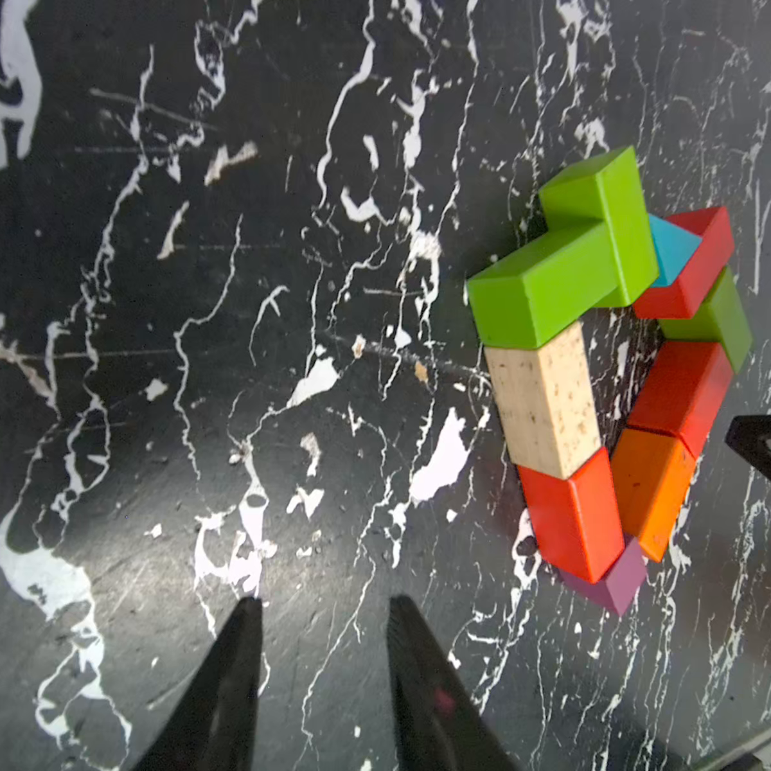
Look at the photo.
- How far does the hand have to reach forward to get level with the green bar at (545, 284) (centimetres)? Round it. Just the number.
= 10
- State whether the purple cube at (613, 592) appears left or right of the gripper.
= right
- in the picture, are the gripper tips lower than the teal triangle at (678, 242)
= yes
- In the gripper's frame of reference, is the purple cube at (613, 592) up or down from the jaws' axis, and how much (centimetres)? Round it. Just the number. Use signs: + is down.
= 10
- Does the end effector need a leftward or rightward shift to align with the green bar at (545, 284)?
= right
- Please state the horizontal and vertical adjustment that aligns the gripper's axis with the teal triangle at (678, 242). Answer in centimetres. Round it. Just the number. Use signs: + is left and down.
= (-17, -5)
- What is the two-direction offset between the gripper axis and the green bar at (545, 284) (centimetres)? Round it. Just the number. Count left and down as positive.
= (-9, -4)
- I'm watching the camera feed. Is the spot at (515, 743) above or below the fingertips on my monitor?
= below
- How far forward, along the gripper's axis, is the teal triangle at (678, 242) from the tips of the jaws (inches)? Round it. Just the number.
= 6
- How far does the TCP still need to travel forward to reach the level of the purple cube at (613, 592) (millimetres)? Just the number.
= 85
